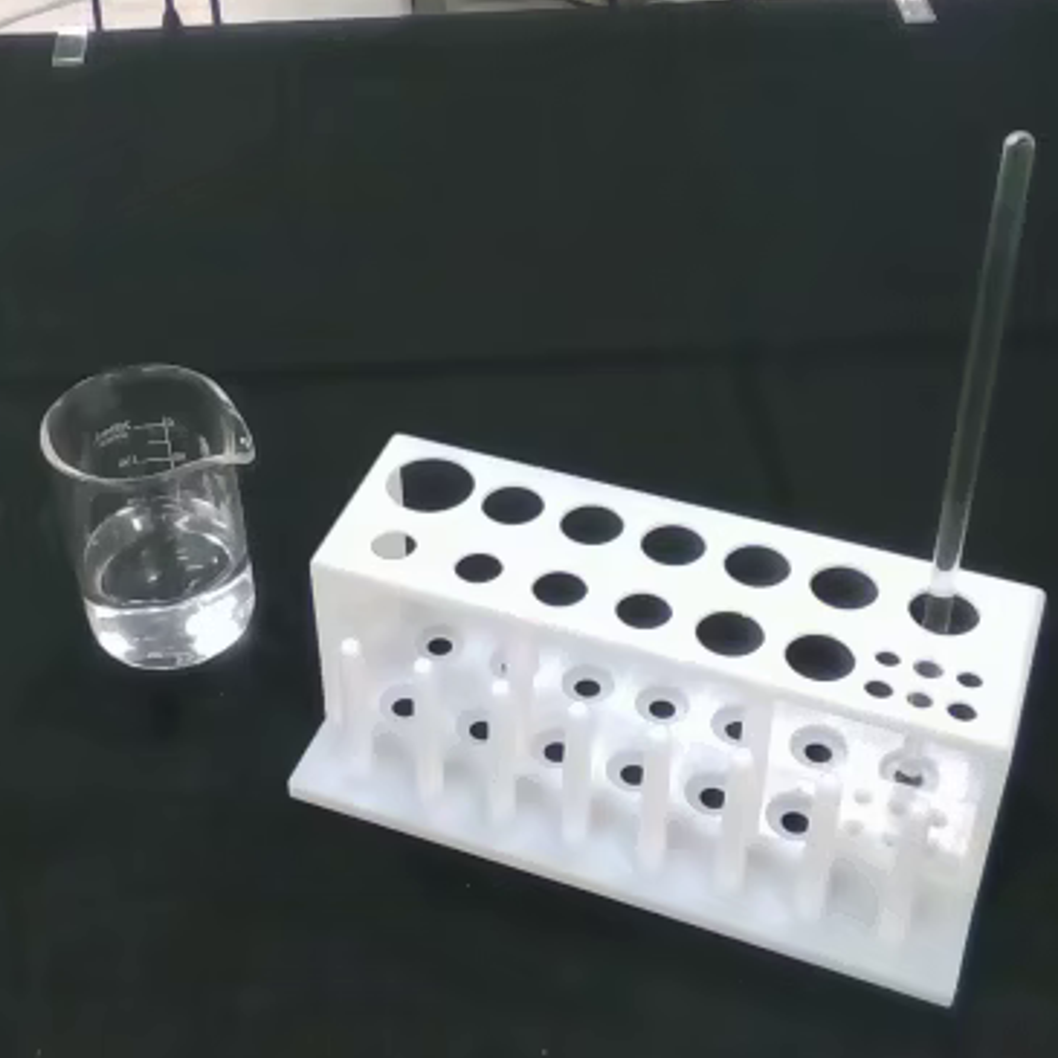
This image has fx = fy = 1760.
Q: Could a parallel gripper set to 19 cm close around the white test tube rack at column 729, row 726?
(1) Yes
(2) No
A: 1
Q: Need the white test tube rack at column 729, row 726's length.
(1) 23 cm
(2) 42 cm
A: 1
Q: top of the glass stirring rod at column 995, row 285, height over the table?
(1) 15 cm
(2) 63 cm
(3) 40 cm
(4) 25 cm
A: 4
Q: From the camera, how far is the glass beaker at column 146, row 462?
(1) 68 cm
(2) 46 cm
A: 1
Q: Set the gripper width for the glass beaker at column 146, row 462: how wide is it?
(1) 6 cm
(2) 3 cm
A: 1
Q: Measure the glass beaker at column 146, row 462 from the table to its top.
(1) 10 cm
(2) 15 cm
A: 1
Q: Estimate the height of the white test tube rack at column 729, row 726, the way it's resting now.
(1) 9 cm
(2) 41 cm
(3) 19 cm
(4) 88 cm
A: 1
